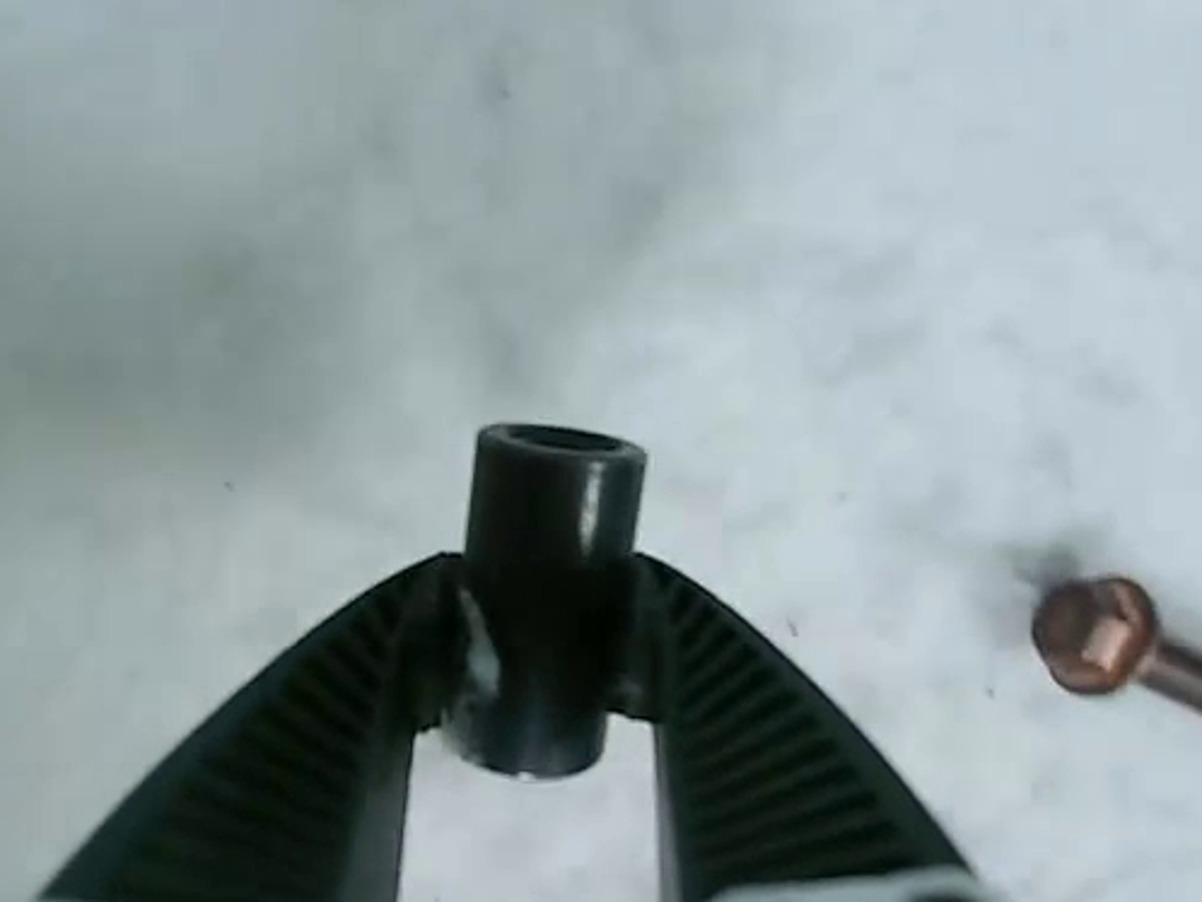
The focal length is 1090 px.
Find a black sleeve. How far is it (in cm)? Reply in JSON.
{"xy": [558, 507], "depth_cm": 11.8}
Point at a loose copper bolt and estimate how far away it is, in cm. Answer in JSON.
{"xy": [1138, 654], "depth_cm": 15.8}
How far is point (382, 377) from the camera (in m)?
0.15
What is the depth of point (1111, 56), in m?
0.16
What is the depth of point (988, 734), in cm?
17.4
